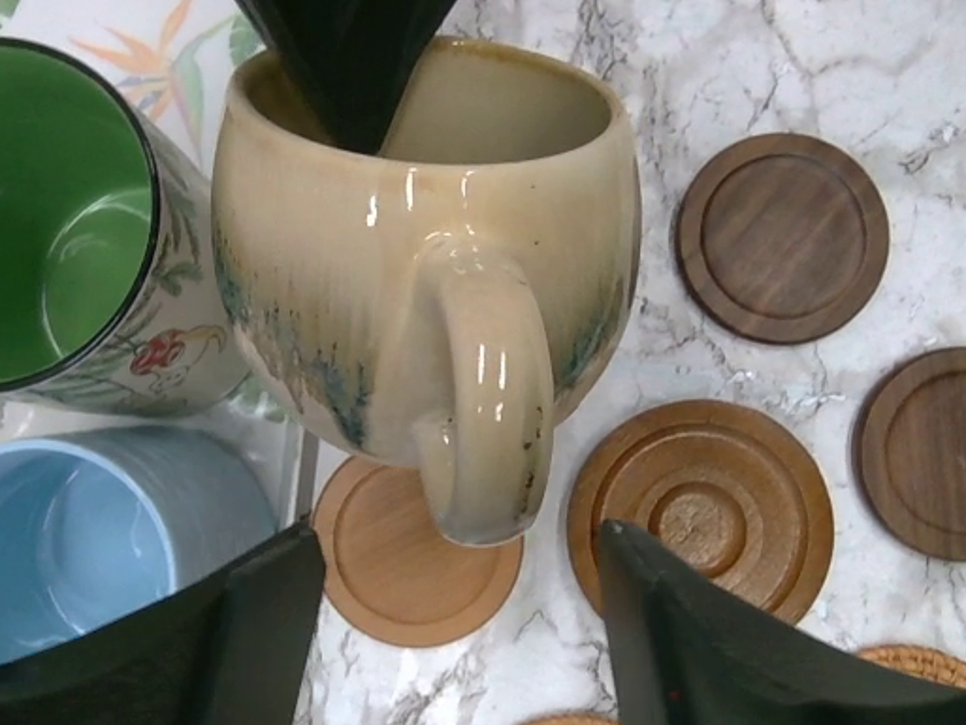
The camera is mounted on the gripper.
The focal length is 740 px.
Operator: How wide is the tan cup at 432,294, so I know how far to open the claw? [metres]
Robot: 0.089 metres
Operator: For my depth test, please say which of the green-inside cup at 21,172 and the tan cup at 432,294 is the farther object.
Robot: The green-inside cup
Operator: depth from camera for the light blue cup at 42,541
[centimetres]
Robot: 29.9 centimetres
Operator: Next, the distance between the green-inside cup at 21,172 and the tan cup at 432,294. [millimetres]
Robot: 224 millimetres
